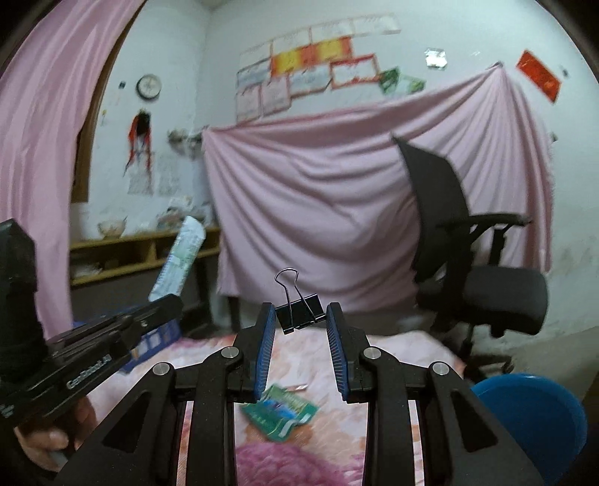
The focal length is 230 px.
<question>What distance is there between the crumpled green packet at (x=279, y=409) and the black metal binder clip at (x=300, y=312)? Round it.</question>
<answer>0.2 m</answer>
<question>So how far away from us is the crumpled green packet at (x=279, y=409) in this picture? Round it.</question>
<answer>0.2 m</answer>
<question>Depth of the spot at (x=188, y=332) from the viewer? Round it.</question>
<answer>1.4 m</answer>
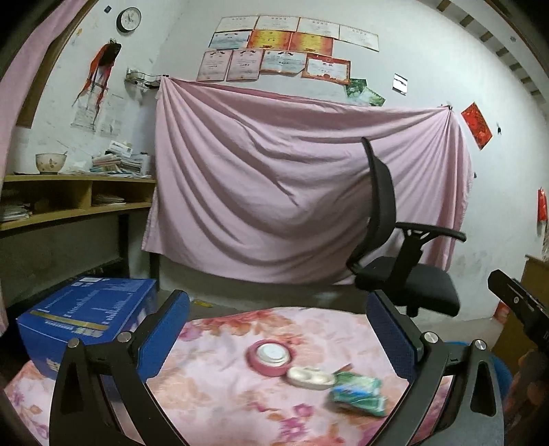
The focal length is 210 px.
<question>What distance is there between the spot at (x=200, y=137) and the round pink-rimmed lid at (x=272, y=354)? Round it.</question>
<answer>1.1 m</answer>
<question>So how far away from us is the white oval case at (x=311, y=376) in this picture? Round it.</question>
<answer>0.2 m</answer>
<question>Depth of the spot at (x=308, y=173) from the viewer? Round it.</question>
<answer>1.0 m</answer>
